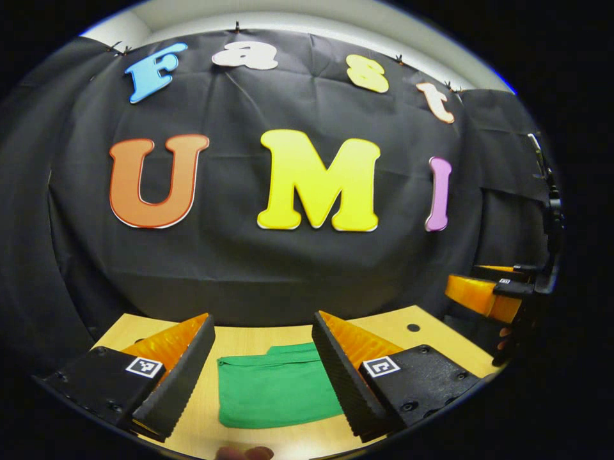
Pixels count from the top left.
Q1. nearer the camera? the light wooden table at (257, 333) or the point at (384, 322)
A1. The light wooden table at (257, 333)

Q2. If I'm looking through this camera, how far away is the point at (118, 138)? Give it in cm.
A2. 33.0 centimetres

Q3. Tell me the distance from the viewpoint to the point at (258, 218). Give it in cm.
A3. 46.7 centimetres

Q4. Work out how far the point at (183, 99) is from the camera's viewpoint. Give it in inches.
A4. 15.0 inches

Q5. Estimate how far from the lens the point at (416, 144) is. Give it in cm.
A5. 58.2 centimetres

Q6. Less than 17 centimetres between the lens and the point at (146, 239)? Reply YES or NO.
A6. NO

